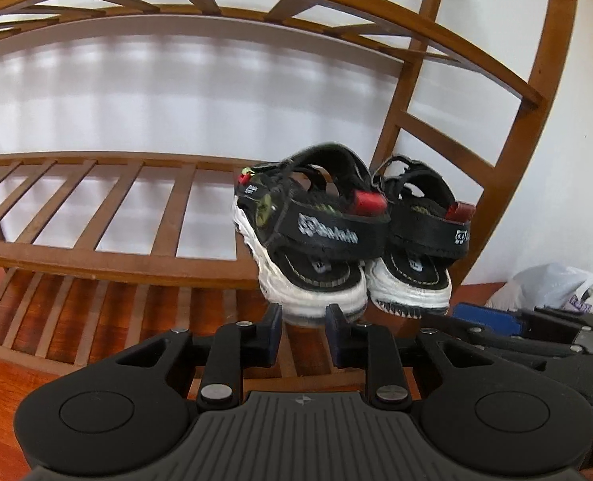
Measured from the camera, the closer of the point at (200, 254) and the point at (361, 2) is the point at (361, 2).
Seen from the camera, the point at (322, 49) lies at a depth of 33 centimeters.
The distance between the lens and the point at (460, 229) is 18 centimeters.
Looking at the point at (488, 147) and the point at (472, 98), the one further back is the point at (488, 147).
The estimated depth of the point at (479, 453) from the camera is 4 centimeters.
